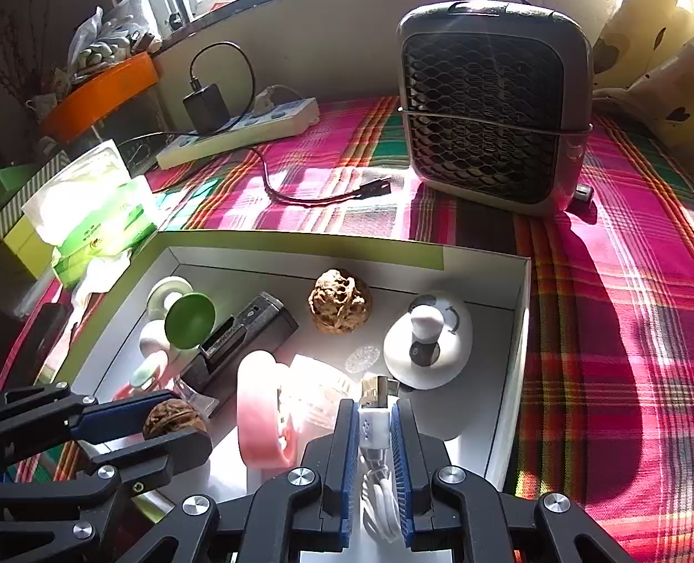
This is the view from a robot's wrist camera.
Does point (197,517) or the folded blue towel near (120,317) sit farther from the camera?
Not visible
